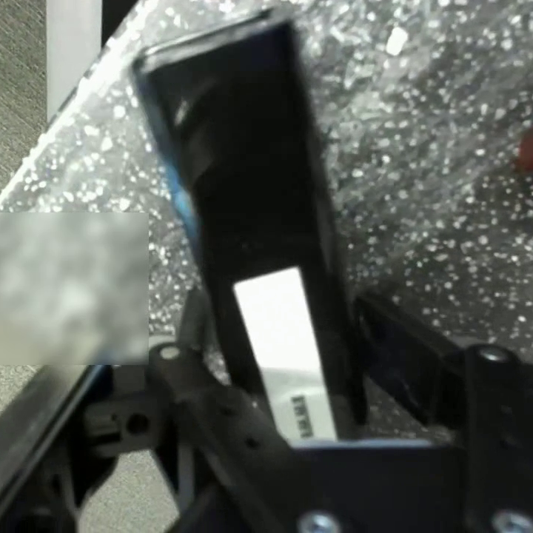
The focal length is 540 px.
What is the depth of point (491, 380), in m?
0.108
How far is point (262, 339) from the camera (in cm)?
14.0
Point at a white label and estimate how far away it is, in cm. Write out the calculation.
Pixel: (272, 302)
Edge pixels: (259, 367), (318, 352)
Span in pixels = √((318 − 259)² + (367 − 352)²) = 61 px
Physical span ≈ 1.6 cm
Depth = focal length × physical span / span in pixels = 540 × 1.6 / 61 = 14.2 cm
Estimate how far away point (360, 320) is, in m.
0.162
